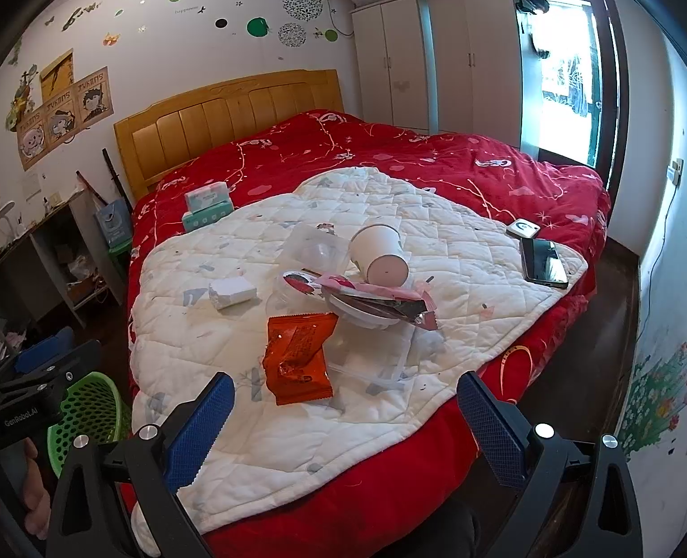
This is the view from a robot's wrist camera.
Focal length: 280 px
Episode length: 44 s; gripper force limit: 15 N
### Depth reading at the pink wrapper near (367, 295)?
0.272m.

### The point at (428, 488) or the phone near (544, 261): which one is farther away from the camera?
The phone near (544, 261).

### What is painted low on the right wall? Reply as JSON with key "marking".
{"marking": "green plants with red flowers"}

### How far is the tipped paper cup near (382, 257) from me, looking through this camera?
0.322m.

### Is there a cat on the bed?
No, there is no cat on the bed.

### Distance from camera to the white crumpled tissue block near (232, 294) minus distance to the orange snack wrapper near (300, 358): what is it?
0.111m.

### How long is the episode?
44 s

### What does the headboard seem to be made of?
Wood

